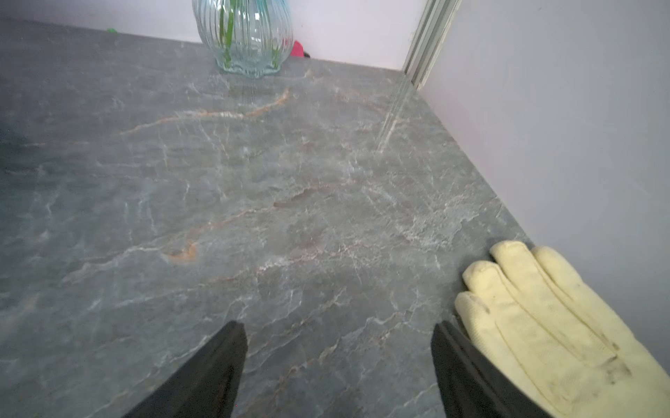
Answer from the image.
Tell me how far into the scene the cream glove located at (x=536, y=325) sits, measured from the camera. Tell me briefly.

Depth: 17.3 centimeters.

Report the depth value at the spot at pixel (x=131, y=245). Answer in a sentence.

The camera is 15.7 centimeters from the spot at pixel (x=131, y=245).

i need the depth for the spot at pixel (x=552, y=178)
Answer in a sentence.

I'd say 27.6 centimeters.

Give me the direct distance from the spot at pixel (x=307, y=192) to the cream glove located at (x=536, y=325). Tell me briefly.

Approximately 20.3 centimeters.

